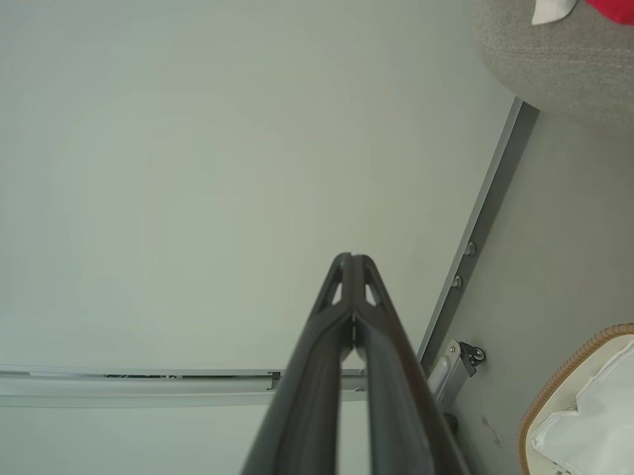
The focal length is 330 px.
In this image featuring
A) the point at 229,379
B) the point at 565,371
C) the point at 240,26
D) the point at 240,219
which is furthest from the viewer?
the point at 229,379

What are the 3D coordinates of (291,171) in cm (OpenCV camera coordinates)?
(-4.8, -12.7, 63.5)

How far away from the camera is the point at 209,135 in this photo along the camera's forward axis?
0.592 meters

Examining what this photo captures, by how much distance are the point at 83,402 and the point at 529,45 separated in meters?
0.990

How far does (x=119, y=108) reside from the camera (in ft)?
1.837

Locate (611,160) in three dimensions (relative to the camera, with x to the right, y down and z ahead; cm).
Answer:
(45.9, -12.0, 45.9)

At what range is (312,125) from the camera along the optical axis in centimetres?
59.6

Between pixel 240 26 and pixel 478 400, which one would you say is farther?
pixel 478 400

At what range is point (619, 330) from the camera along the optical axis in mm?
301

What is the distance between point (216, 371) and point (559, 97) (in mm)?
928

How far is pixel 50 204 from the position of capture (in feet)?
2.060

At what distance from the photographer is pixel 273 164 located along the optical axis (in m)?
0.626

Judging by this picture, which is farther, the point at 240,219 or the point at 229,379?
the point at 229,379

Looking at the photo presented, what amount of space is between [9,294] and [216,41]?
69.0 centimetres

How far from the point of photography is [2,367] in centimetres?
82.0

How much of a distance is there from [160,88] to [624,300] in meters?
0.793

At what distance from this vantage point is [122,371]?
858 mm

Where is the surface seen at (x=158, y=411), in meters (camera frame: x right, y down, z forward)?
(-0.351, 0.389, 0.737)

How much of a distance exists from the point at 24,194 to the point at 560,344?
1.004 meters

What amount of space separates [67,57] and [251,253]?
45.1cm

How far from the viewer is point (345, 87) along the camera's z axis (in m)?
0.565

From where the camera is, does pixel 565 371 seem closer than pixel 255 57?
Yes

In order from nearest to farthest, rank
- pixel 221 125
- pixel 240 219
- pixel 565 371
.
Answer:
pixel 565 371 < pixel 221 125 < pixel 240 219
